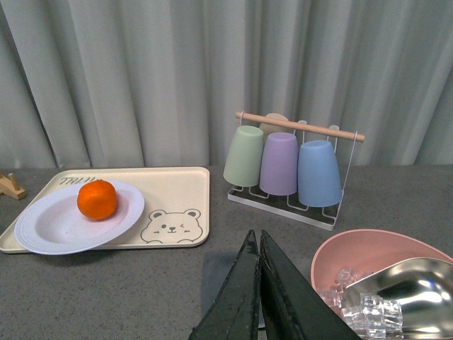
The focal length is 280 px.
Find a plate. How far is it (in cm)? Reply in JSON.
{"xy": [51, 228], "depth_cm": 53.4}
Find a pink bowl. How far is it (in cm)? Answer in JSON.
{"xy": [364, 251], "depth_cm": 41.1}
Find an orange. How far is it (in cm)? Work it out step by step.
Pixel: (96, 198)
Endpoints: (97, 180), (97, 219)
Size in pixels = 219 - 180 = 39 px
Physical size ≈ 7.7 cm
Depth = focal length · physical size / size in pixels = 280 · 7.7 / 39 = 55.3 cm
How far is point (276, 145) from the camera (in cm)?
52.2
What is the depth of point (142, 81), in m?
0.655
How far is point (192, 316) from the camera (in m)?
0.391
